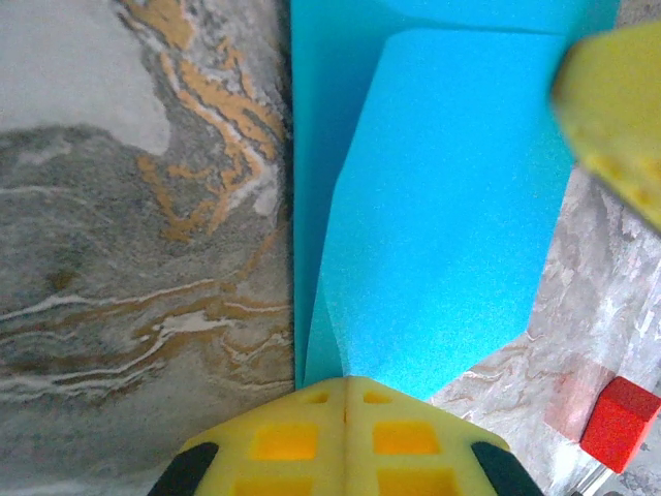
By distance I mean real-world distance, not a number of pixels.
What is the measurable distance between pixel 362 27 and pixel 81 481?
3.19 inches

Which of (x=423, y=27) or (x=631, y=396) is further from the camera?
(x=631, y=396)

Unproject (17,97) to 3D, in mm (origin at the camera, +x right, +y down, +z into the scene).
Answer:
(-32, -15, 40)

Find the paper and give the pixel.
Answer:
[444, 186]

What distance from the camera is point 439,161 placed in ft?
0.269

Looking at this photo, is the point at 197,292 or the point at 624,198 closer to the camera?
the point at 197,292

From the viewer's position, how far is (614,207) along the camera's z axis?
15.6 centimetres

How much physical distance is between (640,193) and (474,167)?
51 millimetres

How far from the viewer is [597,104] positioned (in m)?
0.088

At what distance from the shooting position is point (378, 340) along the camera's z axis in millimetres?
93

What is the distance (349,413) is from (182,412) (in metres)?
0.029

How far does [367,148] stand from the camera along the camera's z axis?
71 millimetres

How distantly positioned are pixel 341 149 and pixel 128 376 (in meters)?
0.048

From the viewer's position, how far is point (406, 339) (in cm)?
9.9

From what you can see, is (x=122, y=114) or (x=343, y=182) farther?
(x=343, y=182)

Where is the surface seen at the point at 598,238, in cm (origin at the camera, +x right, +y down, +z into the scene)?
(10.4, -0.4, 15.9)

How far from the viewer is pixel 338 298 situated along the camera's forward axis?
0.263 ft

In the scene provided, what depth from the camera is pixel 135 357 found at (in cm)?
5.9
